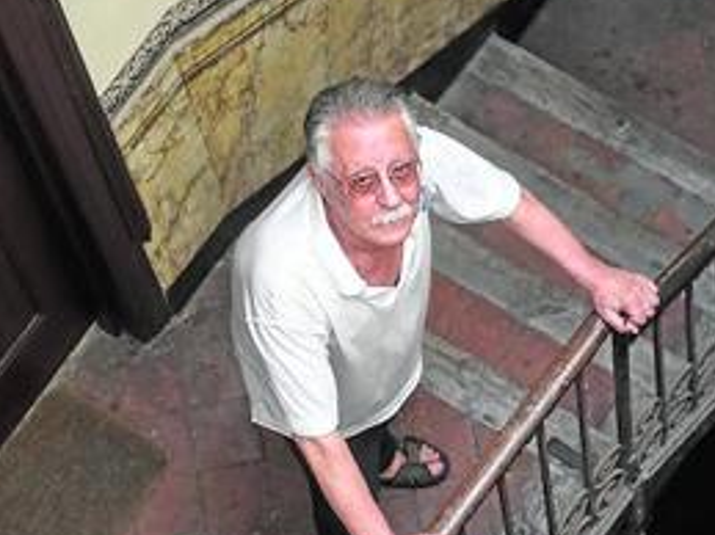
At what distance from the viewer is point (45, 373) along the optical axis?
6.64 metres

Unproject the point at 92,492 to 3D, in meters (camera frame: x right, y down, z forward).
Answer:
(-0.83, 0.71, 6.51)

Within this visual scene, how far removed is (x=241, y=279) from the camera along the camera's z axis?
4.75 meters

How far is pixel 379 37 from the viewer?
6.90 m

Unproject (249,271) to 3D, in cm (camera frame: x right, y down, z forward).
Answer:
(-24, 1, 468)

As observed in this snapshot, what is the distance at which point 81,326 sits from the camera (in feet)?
22.1

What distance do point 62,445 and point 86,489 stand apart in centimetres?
18

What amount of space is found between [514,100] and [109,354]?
1.76m

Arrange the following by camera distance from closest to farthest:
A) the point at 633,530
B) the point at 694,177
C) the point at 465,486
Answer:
the point at 465,486 < the point at 633,530 < the point at 694,177

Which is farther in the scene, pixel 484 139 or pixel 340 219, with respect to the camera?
pixel 484 139

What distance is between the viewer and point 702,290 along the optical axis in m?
6.59

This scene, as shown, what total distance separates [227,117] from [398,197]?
2073 millimetres

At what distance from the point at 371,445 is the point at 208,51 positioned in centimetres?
137

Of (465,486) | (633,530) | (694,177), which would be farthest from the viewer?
(694,177)

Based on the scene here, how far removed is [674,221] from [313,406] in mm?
2681

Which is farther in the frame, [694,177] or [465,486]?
[694,177]

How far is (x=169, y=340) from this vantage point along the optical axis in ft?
22.1

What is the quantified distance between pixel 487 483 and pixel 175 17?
2093mm

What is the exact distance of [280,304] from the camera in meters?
4.63

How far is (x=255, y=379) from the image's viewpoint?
501 cm

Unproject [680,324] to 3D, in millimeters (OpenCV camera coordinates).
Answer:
(1027, 179, 6483)

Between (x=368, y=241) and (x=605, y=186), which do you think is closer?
(x=368, y=241)

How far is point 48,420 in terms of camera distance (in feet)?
21.8
